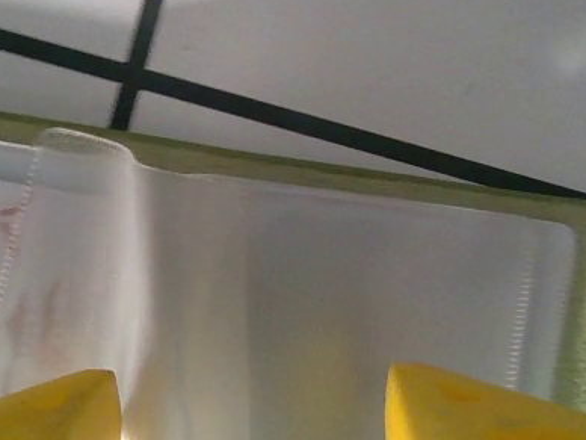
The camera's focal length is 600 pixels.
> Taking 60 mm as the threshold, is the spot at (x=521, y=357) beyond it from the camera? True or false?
True
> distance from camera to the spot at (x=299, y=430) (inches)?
About 4.6 in
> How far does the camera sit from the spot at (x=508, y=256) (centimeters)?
About 12.0 cm
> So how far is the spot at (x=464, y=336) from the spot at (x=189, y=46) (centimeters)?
About 7.6 cm
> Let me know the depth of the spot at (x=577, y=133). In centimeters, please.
About 12.1 cm
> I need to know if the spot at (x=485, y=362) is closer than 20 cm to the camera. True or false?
True
